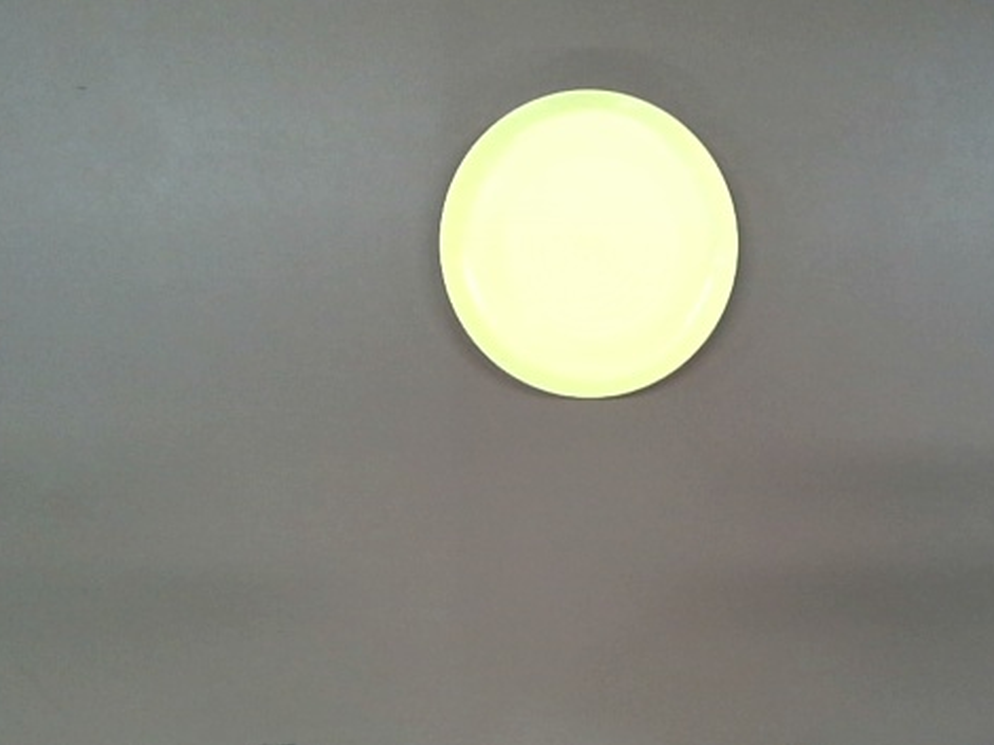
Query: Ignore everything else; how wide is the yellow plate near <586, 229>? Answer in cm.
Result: 18 centimeters
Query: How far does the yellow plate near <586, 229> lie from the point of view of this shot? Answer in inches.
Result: 20 inches
